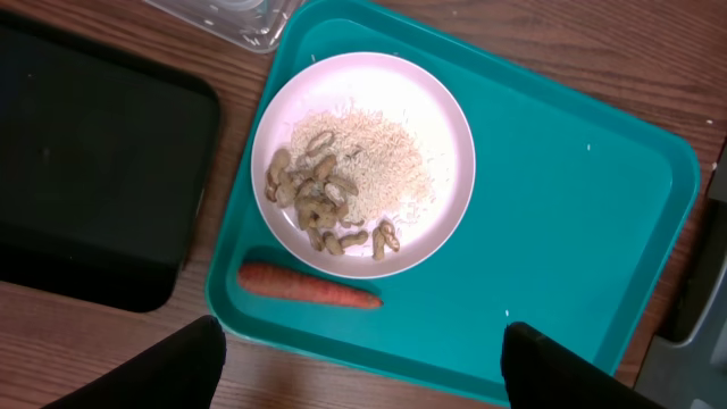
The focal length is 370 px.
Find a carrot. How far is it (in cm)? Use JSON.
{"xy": [268, 280], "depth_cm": 30.5}
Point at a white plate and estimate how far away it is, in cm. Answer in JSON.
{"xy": [369, 81], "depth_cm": 30.6}
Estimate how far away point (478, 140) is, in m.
0.33
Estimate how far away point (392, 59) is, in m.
0.29
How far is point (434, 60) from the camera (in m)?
0.32
